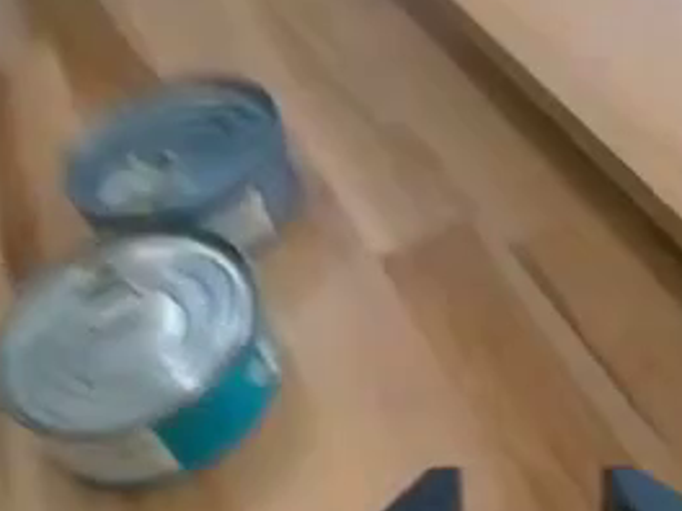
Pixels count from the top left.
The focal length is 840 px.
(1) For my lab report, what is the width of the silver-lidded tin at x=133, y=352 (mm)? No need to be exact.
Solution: 80 mm.
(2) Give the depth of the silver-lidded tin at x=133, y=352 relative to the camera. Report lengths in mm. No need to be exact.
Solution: 254 mm.
